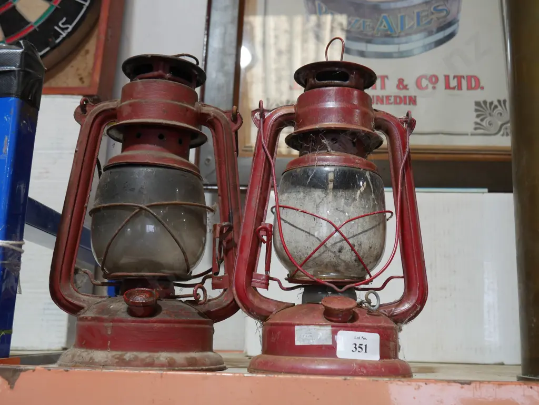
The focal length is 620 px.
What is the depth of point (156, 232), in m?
0.493
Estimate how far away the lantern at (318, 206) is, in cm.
55.7
